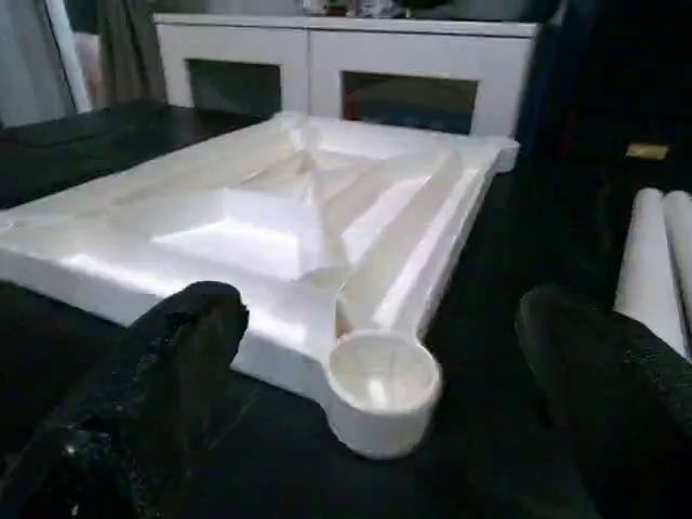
How much farther into the scene does the spot at [328, 429] lie than the spot at [182, 331]? Answer in a sentence.
The spot at [328, 429] is farther by 18.2 centimetres.
Which is the closer of the two, the spot at [177, 306] or the spot at [583, 289]? Answer in a sentence.
That's the spot at [177, 306].
Camera-to-spot at [159, 331] range? Answer in a sentence.
The depth is 7.2 centimetres.
Depth of the spot at [187, 418] from the viewer? Tell me briefly.
Roughly 7.4 centimetres.
distance from camera to the spot at [72, 468]? Answer in a sentence.
Its depth is about 5.2 centimetres.
